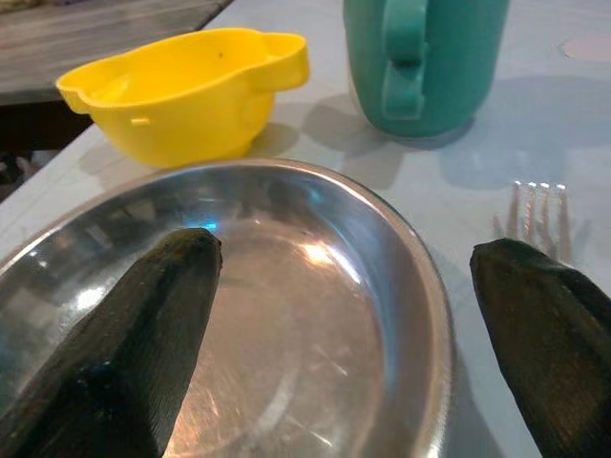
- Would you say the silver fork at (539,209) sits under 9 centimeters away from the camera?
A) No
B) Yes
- A) No
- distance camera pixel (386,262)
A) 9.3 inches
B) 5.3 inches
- B) 5.3 inches
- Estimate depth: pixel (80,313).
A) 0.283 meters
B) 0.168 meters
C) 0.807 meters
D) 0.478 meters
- B) 0.168 meters
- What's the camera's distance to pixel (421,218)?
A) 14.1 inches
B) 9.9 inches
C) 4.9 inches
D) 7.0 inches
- D) 7.0 inches
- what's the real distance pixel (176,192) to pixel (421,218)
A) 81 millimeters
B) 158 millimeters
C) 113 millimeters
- C) 113 millimeters
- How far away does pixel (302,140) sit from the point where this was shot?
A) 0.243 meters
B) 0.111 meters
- A) 0.243 meters
